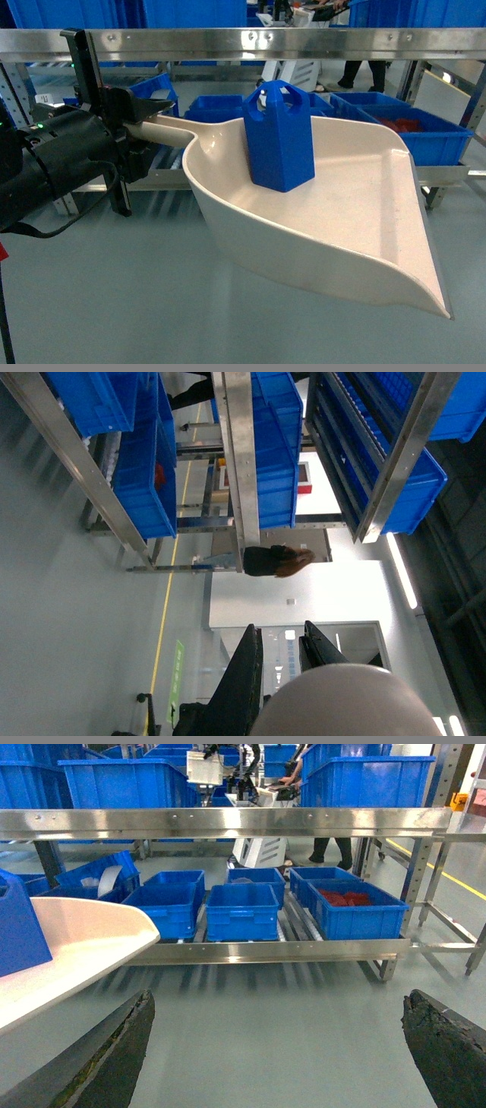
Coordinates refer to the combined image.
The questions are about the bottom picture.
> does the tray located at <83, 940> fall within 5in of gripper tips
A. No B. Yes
A
